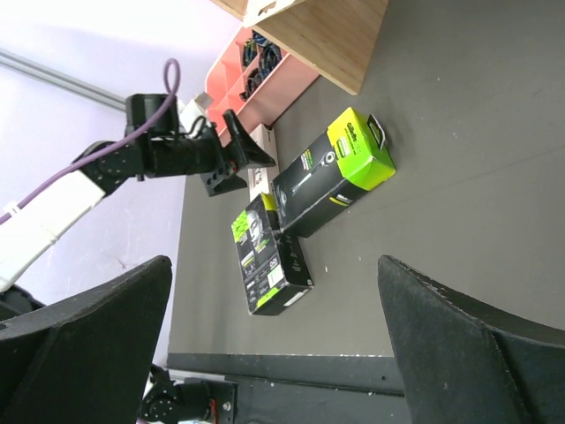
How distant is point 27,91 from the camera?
88.6 cm

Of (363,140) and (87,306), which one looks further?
(363,140)

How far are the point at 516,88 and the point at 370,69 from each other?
0.227 m

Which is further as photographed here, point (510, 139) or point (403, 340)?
point (510, 139)

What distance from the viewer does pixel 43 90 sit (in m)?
0.912

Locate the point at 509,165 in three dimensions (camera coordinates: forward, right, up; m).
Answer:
(0.347, 0.231, 0.050)

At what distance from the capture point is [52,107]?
0.916 meters

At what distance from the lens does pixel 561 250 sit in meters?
0.299

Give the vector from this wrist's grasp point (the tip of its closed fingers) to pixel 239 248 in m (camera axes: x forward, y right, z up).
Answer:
(0.456, -0.071, -0.039)

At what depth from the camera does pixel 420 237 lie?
0.405m

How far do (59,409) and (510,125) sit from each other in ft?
1.387

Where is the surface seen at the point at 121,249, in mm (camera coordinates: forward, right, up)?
(938, -438, -95)

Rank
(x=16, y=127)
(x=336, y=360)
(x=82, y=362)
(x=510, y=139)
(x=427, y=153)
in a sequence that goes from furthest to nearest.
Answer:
(x=16, y=127), (x=336, y=360), (x=427, y=153), (x=510, y=139), (x=82, y=362)

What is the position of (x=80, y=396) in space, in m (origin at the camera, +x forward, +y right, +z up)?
(0.081, -0.048, -0.043)

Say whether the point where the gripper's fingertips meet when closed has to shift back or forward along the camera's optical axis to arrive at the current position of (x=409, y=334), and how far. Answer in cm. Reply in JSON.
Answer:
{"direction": "back", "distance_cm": 3.6}

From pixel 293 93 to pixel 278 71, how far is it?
62 millimetres

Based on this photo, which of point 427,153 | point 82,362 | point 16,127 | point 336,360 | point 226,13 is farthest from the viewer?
point 16,127

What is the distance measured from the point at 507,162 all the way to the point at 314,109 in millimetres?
346

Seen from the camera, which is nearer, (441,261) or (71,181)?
(441,261)

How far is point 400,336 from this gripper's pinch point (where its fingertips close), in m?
0.058

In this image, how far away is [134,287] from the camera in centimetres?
11.0

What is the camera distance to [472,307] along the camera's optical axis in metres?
0.090

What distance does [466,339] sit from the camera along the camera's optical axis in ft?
0.259

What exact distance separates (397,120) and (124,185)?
0.803 metres

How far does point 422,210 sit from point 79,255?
82.7cm

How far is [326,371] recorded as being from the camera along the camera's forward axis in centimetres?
47.7

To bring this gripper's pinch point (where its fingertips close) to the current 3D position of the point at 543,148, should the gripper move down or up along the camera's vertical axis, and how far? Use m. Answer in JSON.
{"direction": "up", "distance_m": 0.083}
